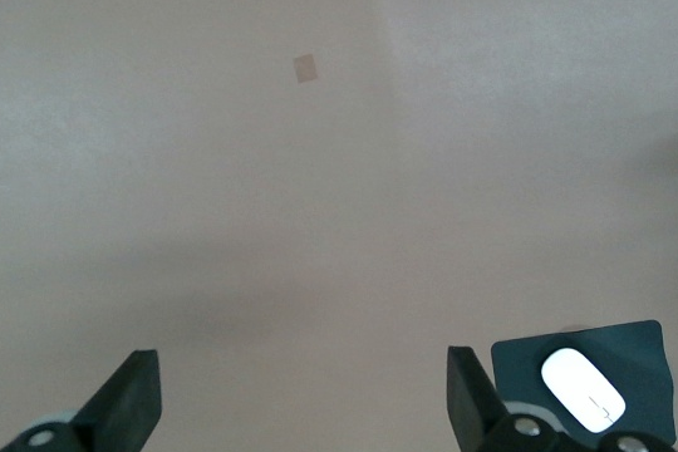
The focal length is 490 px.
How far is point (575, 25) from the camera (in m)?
0.56
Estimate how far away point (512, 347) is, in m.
0.58
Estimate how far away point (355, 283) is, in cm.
58.3
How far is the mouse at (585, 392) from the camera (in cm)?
55.8
